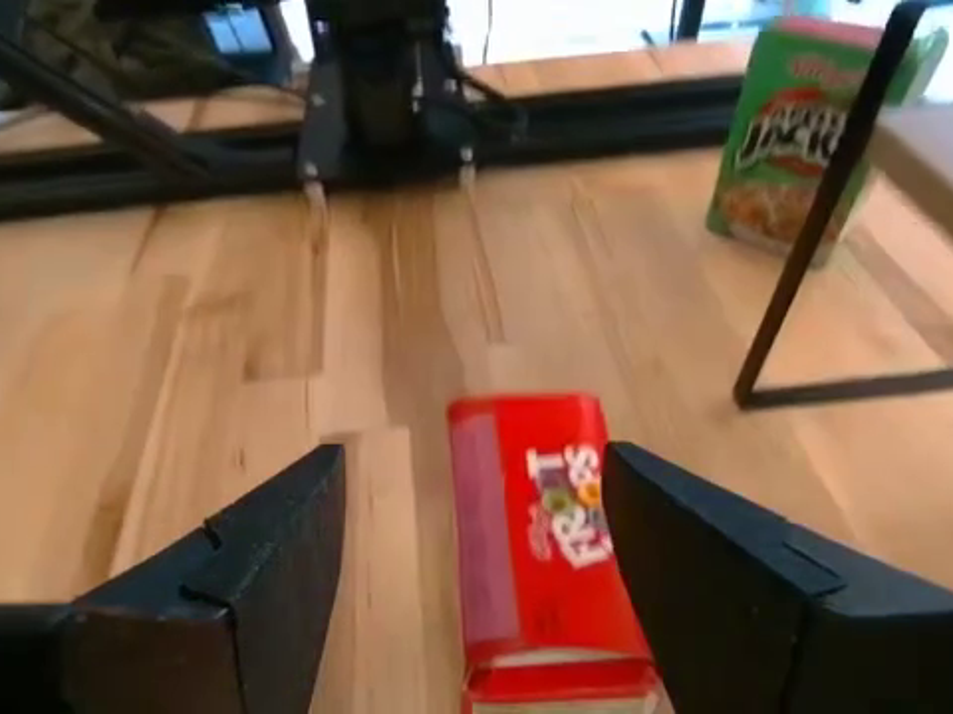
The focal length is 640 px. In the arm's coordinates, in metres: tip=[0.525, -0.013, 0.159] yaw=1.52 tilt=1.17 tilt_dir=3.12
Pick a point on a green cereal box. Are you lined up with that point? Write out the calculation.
Green cereal box: pixel (813, 52)
Going straight down, the gripper lands at: (485, 568)
Gap right in the image ~ 0.177 m
Gap up in the image ~ 0.260 m
Image right, in the arm's axes = (cos(yaw), sin(yaw)) = (cos(1.52), sin(1.52)) = (0.051, 0.999)
Image up, in the arm's axes = (-sin(yaw), cos(yaw)) = (-0.999, 0.051)
Move = gap right * image right + gap up * image up = 0.177 * (0.051, 0.999) + 0.260 * (-0.999, 0.051) = (-0.251, 0.190) m
Target = tip + move = (0.525, -0.013) + (-0.251, 0.190) = (0.274, 0.177) m
Length of the move = sqrt((-0.251)**2 + 0.190**2) = 0.315 m
Lined up (within 0.02 m)? 0.315 >= 0.02, so no
